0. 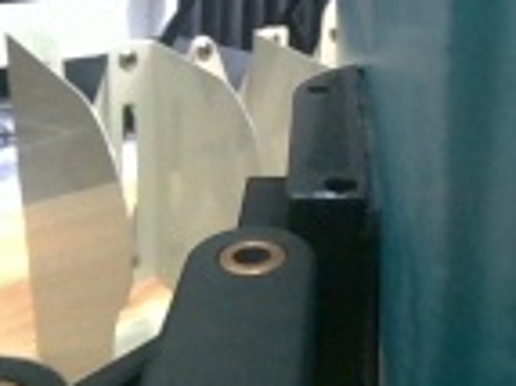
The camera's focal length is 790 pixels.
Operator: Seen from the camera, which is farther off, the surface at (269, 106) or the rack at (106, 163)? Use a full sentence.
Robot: Comparing the rack at (106, 163) and the surface at (269, 106), the more distant object is the surface at (269, 106).
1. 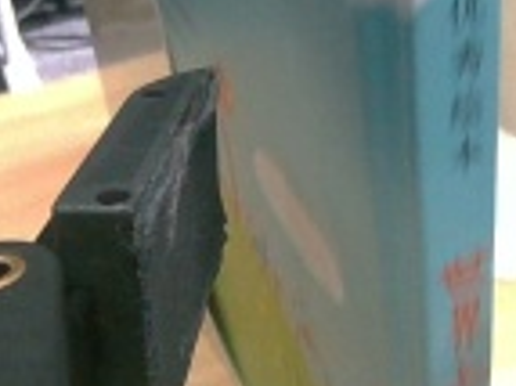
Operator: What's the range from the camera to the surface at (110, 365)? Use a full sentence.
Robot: The depth of the surface at (110, 365) is 79 millimeters.
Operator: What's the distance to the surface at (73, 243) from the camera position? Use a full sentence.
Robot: The distance from the camera to the surface at (73, 243) is 74 millimeters.
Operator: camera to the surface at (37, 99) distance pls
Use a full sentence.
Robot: Looking through the camera, the surface at (37, 99) is about 486 millimeters away.
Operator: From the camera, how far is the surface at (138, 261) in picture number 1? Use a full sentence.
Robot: The distance between the lens and the surface at (138, 261) in picture number 1 is 74 millimeters.
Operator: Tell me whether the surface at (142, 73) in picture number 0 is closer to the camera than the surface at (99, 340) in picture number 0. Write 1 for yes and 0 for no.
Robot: 0
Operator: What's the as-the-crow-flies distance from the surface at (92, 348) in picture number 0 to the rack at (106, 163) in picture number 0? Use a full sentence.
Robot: The 3D distance between the surface at (92, 348) in picture number 0 and the rack at (106, 163) in picture number 0 comes to 99 millimeters.
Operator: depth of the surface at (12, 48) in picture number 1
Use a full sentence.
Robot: Relative to the camera, the surface at (12, 48) in picture number 1 sits at a depth of 1885 millimeters.
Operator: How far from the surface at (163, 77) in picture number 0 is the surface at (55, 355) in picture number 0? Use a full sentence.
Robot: From the surface at (55, 355) in picture number 0 to the surface at (163, 77) in picture number 0 it is 140 millimeters.
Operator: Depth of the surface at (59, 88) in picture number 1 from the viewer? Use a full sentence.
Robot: The distance from the camera to the surface at (59, 88) in picture number 1 comes out to 498 millimeters.
